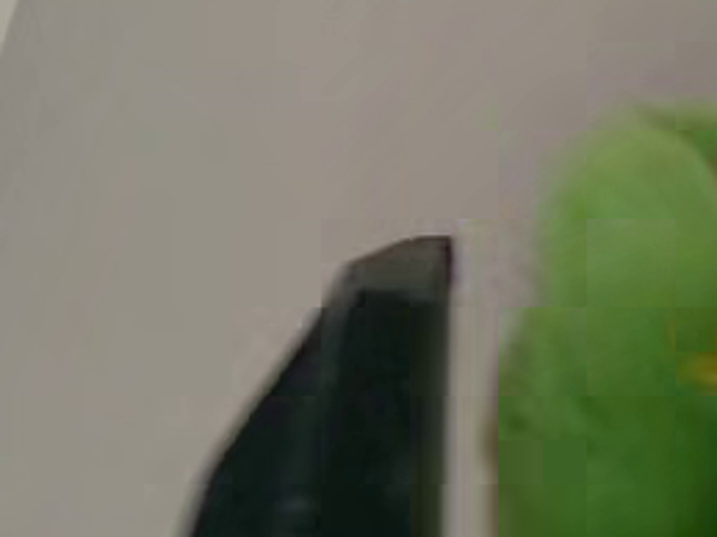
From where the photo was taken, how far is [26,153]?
0.425 m

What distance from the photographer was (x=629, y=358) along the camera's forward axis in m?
0.085

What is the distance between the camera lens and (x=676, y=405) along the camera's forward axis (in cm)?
8.3

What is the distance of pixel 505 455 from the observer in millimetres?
92

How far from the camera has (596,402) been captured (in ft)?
0.280

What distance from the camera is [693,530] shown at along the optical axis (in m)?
0.082

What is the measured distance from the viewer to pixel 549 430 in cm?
8.8

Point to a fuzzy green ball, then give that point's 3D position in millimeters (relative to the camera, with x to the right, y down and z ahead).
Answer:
(638, 427), at (21, 12, 83)

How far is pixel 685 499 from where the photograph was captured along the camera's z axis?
8.2 centimetres
